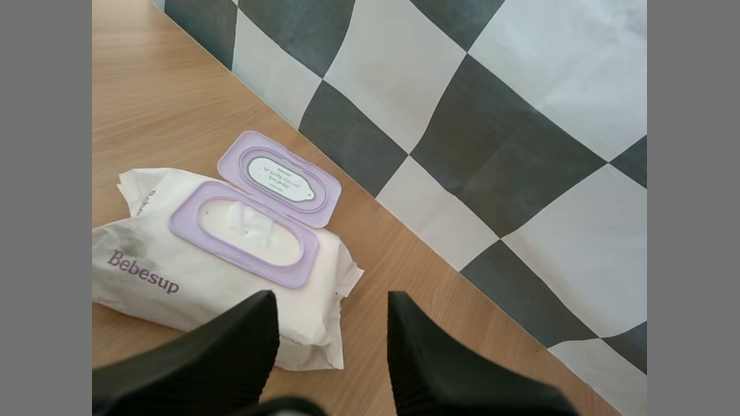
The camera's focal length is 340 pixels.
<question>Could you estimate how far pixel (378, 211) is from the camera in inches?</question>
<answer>Depth: 19 inches.</answer>
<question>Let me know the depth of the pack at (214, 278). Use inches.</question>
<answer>It's roughly 9 inches from the lens.</answer>
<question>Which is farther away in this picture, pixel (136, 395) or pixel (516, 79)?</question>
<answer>It's pixel (516, 79).</answer>
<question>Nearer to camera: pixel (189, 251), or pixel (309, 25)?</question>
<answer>Pretty sure it's pixel (189, 251).</answer>
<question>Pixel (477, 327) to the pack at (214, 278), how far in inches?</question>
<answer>About 13 inches, straight-line.</answer>
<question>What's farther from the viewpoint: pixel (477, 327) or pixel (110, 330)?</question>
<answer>Pixel (477, 327) sits farther back.</answer>
